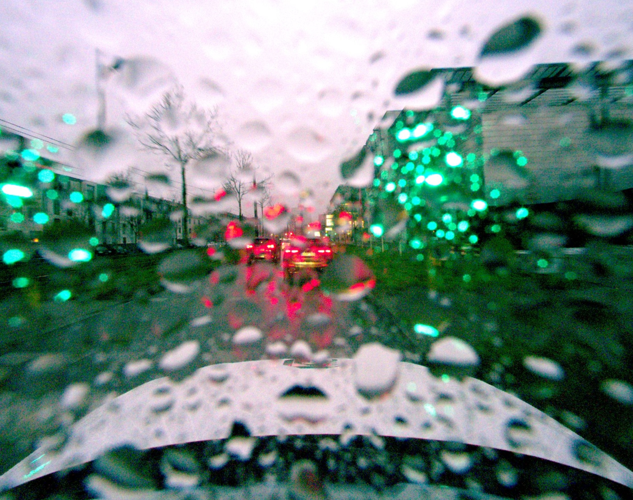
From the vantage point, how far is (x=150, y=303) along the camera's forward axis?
317 inches

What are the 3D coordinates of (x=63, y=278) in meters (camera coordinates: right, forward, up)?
(-10.45, 13.45, -1.15)

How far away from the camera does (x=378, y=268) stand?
1465cm

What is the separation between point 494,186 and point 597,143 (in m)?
11.4

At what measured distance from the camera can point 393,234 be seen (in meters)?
57.9

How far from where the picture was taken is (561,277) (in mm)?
9488

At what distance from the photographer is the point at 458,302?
24.1 feet

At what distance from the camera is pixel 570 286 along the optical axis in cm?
838

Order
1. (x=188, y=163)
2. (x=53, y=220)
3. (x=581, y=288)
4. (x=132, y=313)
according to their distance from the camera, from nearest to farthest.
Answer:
(x=132, y=313) → (x=581, y=288) → (x=188, y=163) → (x=53, y=220)

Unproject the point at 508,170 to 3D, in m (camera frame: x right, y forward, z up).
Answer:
(19.88, 34.76, 8.18)

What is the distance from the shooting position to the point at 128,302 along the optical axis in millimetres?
8509

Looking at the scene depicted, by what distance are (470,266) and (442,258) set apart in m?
1.43

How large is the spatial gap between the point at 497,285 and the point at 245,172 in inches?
970

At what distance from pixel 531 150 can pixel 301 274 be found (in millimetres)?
34195

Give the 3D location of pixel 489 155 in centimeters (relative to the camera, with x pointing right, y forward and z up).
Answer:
(1796, 3479, 978)

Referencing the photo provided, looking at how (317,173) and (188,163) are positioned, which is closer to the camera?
(188,163)

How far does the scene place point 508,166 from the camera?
3491 cm

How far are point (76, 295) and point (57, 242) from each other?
169 ft

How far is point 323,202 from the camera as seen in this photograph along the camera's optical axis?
48.9 m

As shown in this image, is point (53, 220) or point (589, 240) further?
point (53, 220)

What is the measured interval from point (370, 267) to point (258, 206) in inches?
1144

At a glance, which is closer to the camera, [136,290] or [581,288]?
[581,288]

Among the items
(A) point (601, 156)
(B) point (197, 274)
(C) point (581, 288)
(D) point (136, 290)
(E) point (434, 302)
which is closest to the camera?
(E) point (434, 302)
